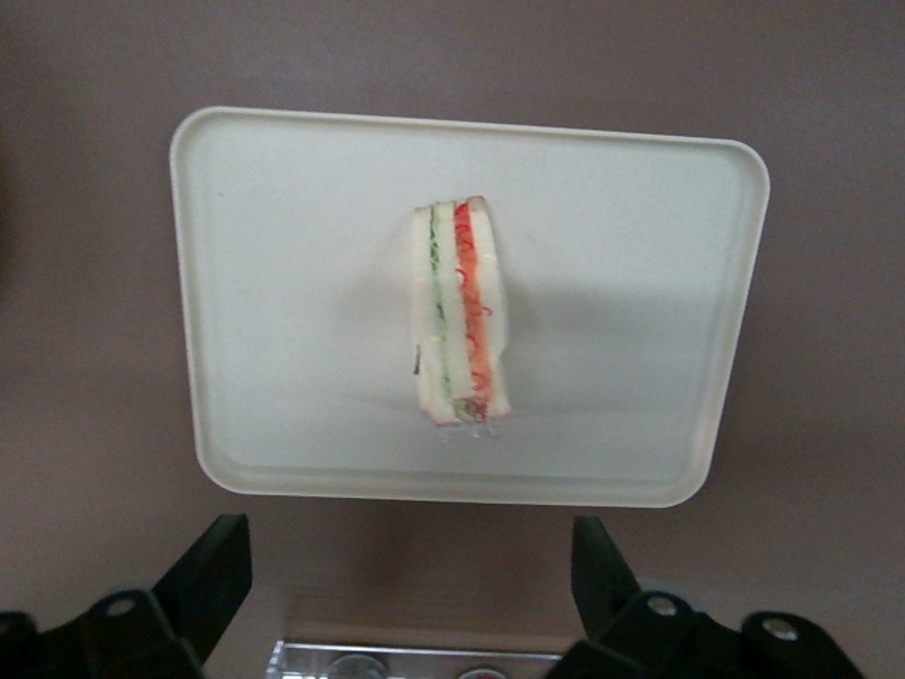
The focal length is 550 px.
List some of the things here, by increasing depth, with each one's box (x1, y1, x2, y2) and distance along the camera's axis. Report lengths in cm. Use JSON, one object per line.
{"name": "wrapped sandwich", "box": [411, 197, 510, 424], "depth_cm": 33.9}
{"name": "white plastic tray", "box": [171, 108, 769, 506], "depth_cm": 36.9}

